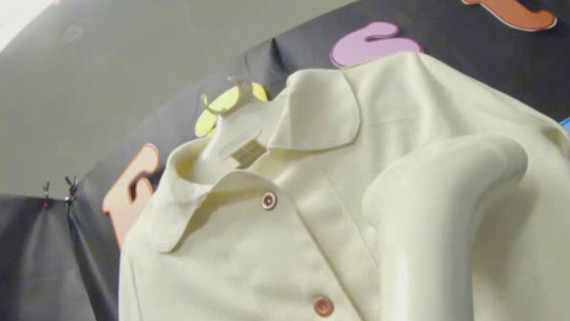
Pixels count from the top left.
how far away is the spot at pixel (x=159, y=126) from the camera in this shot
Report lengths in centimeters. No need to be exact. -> 95
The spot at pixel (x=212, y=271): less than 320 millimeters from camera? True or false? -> True.
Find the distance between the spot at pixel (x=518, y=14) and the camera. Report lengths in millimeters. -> 663
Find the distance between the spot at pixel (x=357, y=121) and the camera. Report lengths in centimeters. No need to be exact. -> 24
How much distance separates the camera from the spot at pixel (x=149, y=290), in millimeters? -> 256
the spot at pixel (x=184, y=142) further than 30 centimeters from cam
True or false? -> True.
